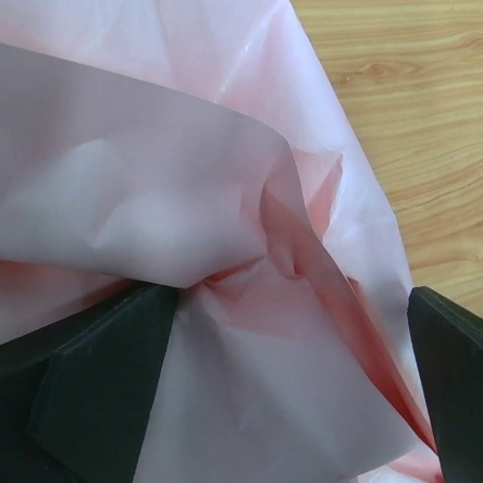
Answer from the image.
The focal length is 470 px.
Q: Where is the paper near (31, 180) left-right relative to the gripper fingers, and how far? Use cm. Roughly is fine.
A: left 6
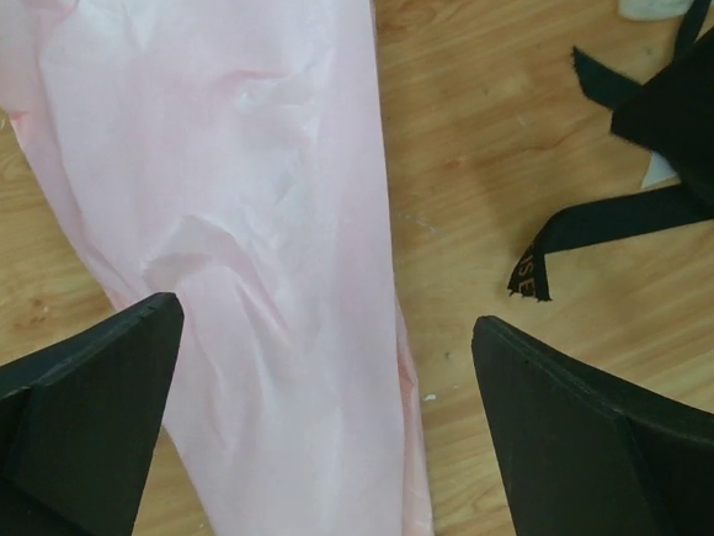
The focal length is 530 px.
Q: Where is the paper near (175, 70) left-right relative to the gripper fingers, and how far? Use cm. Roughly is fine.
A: left 8
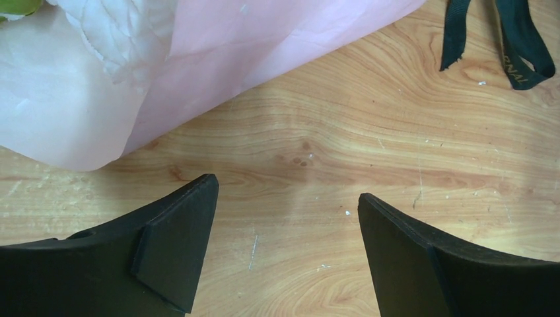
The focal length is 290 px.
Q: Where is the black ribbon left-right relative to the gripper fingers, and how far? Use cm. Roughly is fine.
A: right 20
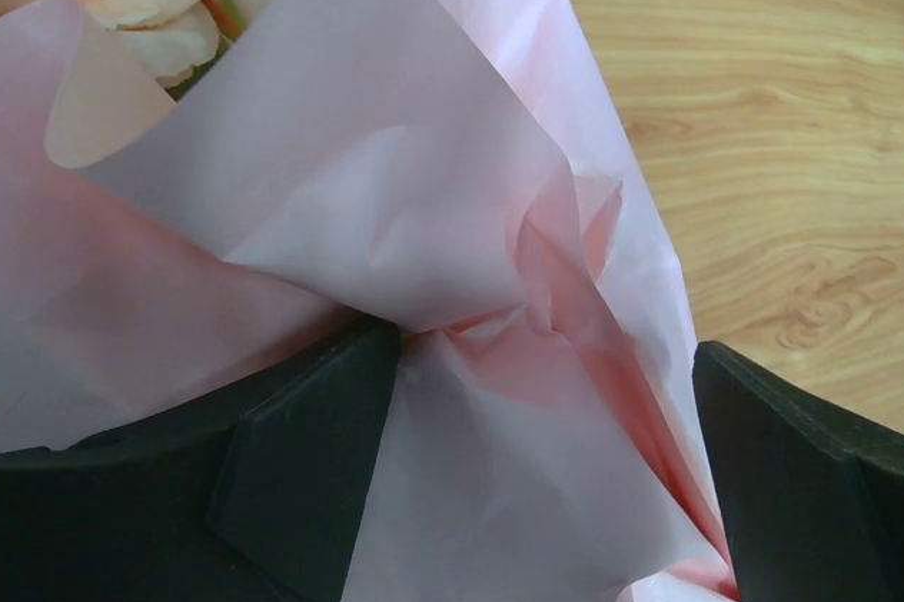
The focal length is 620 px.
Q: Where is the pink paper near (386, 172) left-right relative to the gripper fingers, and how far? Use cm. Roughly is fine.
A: left 3
